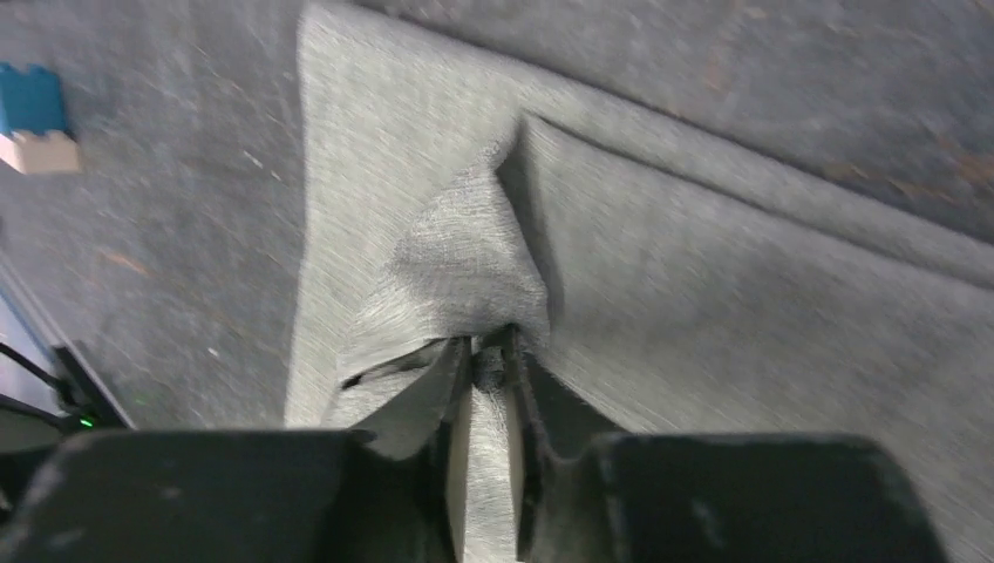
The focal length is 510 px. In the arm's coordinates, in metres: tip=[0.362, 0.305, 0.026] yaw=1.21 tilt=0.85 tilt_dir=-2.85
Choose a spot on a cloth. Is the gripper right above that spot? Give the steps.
Cloth: pixel (469, 258)
Spot straight below the gripper: (517, 326)
Gap right in the picture ≈ -0.007 m
Gap up in the picture ≈ 0.024 m
Picture right, in the arm's axes = (cos(yaw), sin(yaw)) = (cos(1.21), sin(1.21)) = (0.353, 0.936)
Picture up, in the arm's axes = (-sin(yaw), cos(yaw)) = (-0.936, 0.353)
Move = gap right × picture right + gap up × picture up = -0.007 × (0.353, 0.936) + 0.024 × (-0.936, 0.353) = (-0.025, 0.002) m
New position = tip + move = (0.362, 0.305) + (-0.025, 0.002) = (0.337, 0.307) m
Length of the move = √((-0.025)² + 0.002²) = 0.025 m
Lined up (within 0.02 m)? 0.025 ≥ 0.02, so no
